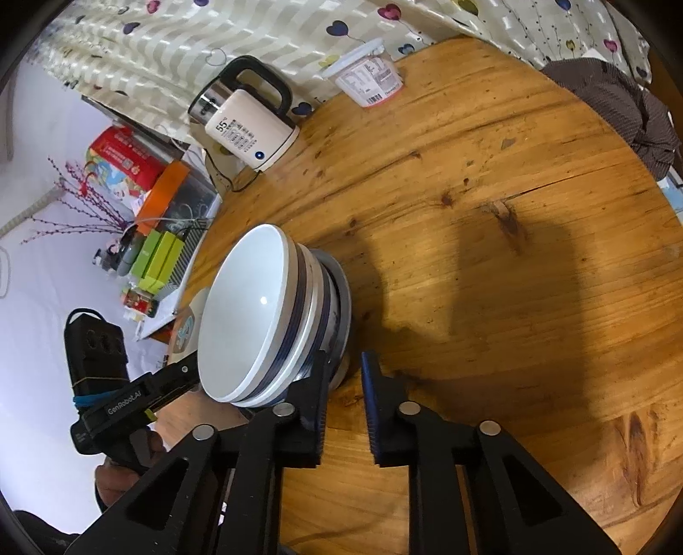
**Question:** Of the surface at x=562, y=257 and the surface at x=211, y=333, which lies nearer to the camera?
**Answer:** The surface at x=562, y=257

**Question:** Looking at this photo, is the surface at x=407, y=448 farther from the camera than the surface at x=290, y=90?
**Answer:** No

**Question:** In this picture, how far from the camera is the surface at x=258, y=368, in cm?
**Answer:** Roughly 10.9 centimetres

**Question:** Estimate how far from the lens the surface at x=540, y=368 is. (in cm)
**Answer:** Roughly 9.6 centimetres

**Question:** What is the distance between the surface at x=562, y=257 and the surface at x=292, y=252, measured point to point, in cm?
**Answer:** Roughly 14.8 centimetres

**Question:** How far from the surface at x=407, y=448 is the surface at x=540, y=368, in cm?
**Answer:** Roughly 8.4 centimetres

